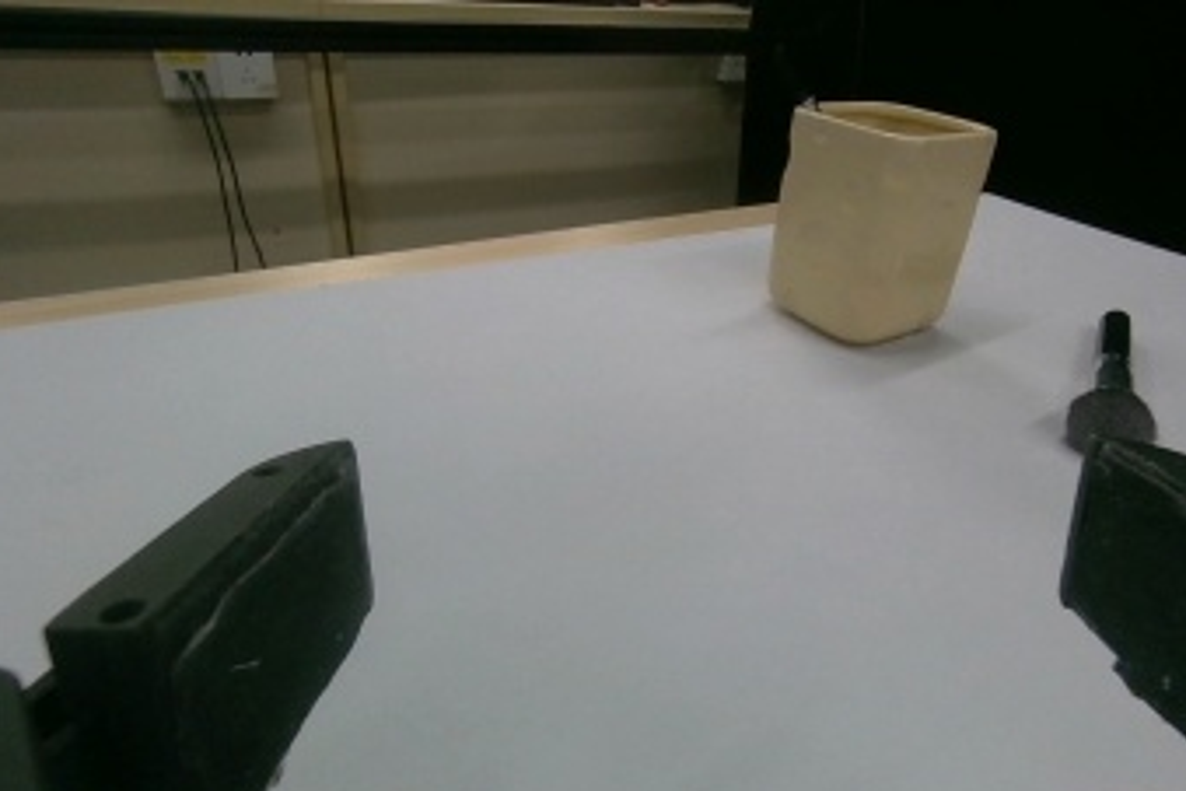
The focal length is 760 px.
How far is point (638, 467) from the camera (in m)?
0.296
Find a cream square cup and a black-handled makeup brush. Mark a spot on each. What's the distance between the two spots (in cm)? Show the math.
Cream square cup: at (879, 218), depth ≈ 36.1 cm
Black-handled makeup brush: at (1110, 386), depth ≈ 34.0 cm
Difference in the image plane ≈ 12.7 cm
Depth difference = 36.1 - 34.0 = 2.1 cm
Distance = √(difference in the image plane² + depth difference²) = √(12.7² + 2.1²) = 12.9 cm
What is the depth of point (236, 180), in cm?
131.8
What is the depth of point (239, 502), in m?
0.071
